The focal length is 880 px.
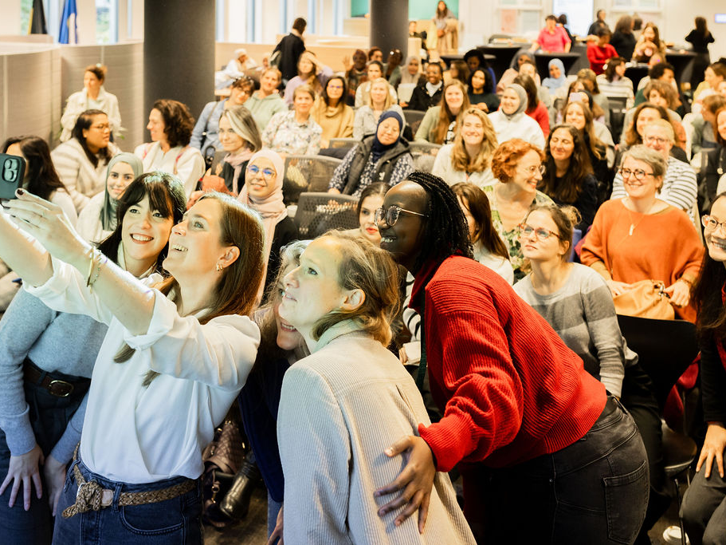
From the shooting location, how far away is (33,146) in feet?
13.6

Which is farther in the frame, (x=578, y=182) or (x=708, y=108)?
(x=708, y=108)

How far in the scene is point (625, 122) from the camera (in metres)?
7.53

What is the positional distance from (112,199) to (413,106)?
6.83m

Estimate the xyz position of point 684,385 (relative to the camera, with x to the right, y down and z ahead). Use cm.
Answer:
(123, 43, 338)

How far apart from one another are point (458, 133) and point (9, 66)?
5176 millimetres

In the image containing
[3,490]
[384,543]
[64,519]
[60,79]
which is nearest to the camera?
[384,543]

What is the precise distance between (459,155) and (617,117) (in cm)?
439

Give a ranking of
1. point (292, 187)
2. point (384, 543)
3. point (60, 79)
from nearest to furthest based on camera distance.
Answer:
point (384, 543) → point (292, 187) → point (60, 79)

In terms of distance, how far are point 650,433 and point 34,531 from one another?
2042 mm

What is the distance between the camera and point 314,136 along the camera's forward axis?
23.9ft

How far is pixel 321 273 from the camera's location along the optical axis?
1.75 metres

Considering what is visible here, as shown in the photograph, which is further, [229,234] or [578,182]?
[578,182]

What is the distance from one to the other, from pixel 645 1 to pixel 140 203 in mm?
23587

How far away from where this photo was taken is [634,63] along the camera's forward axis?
44.0 ft

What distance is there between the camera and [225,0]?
20335mm

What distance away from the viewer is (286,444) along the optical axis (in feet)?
5.09

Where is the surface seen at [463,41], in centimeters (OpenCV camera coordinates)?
(275, -632, 2424)

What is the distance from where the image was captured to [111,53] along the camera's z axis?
11.7m

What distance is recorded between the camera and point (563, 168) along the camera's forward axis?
539 centimetres

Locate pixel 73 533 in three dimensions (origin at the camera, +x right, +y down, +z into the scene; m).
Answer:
(-0.66, 0.59, 1.99)

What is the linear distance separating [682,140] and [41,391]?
16.7ft
